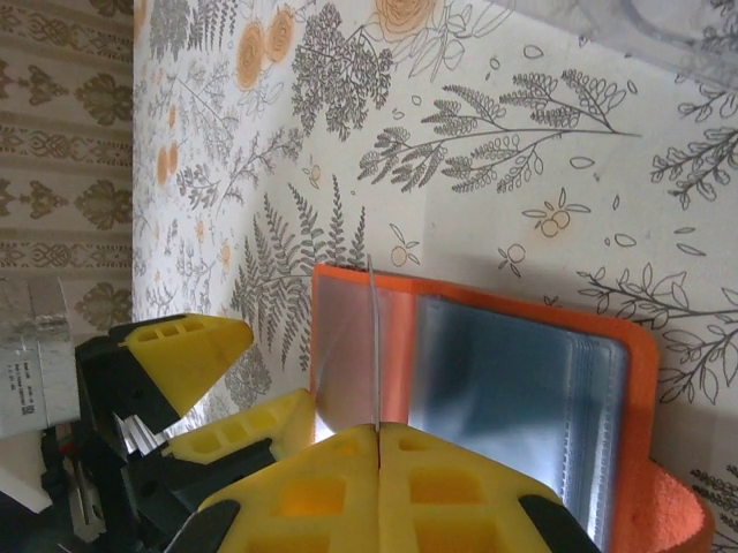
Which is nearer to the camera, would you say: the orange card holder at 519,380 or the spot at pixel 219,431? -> the orange card holder at 519,380
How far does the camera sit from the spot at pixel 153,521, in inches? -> approximately 6.0 inches
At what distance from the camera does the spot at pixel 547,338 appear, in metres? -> approximately 0.114 metres
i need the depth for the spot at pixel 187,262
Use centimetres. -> approximately 38.6 centimetres
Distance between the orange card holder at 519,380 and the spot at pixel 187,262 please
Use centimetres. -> approximately 33.3 centimetres
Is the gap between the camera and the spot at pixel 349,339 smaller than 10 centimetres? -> no
